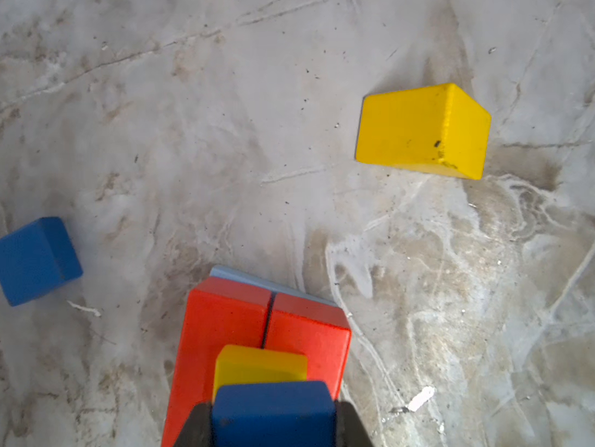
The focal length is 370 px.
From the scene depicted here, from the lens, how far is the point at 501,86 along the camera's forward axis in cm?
17.4

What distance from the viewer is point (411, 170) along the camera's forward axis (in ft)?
0.57

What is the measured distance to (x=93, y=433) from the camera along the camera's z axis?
0.593 feet

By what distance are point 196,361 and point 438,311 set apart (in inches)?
4.42

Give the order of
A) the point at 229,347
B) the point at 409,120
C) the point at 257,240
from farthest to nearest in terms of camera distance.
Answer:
the point at 257,240, the point at 409,120, the point at 229,347

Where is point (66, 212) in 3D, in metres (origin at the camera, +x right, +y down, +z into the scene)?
(-0.115, -0.005, 0.177)

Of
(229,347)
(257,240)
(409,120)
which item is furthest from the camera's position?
(257,240)

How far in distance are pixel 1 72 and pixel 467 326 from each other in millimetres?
255

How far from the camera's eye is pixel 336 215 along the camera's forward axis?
0.578 feet

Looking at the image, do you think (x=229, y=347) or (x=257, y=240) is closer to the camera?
(x=229, y=347)

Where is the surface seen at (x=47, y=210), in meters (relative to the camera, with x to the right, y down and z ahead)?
(-0.125, -0.006, 0.177)

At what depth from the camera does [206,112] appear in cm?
17.5

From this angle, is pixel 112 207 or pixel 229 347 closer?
pixel 229 347

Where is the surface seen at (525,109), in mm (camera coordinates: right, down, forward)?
(104, -49, 174)

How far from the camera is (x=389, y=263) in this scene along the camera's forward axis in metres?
0.18

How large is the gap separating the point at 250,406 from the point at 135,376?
117mm

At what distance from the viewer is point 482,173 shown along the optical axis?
6.89 inches

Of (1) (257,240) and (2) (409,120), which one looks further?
(1) (257,240)

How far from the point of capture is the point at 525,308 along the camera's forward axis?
0.18m

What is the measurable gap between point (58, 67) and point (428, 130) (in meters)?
0.18

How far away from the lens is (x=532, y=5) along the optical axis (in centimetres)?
17.2

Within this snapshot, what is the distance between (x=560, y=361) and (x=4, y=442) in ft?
0.90

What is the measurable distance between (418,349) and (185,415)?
0.355 feet
